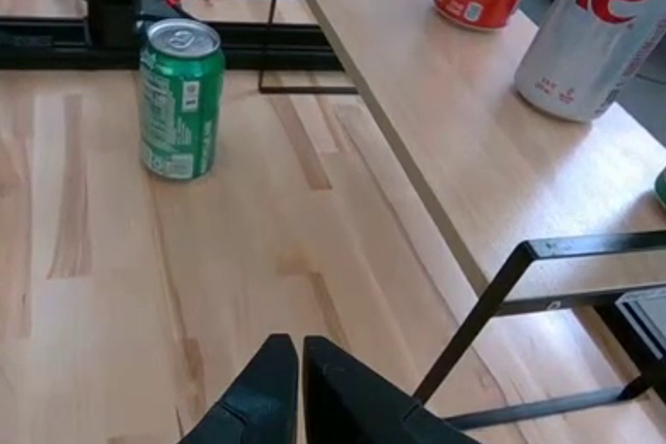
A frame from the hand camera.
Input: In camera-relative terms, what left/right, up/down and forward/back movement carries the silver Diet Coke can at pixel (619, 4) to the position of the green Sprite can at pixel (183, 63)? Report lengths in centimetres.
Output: left by 25.9; down by 0.1; forward by 9.2
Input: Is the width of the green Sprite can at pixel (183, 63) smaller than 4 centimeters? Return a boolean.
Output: false
